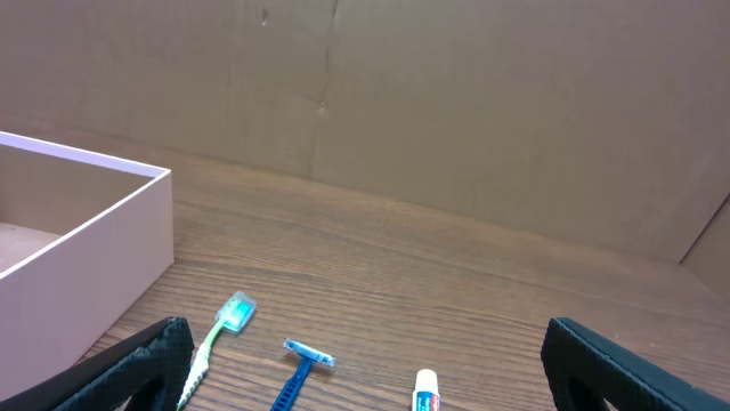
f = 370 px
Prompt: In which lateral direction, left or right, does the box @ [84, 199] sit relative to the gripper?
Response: Left

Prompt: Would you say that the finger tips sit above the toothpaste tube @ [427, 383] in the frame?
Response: Yes

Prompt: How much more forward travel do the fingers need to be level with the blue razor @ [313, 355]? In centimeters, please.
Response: 14.7 cm

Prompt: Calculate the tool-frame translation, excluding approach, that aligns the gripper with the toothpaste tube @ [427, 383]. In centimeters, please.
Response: 5.0 cm right; 17.5 cm down

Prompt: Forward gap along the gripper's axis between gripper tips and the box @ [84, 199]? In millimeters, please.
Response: 254 mm

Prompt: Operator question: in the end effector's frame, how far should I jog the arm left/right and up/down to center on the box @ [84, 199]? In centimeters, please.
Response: 27.2 cm left; 7.3 cm down

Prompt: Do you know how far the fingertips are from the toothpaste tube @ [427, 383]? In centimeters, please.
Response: 22.5 cm

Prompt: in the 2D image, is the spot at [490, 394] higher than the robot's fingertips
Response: No

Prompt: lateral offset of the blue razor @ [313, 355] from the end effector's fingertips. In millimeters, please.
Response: 40 mm left

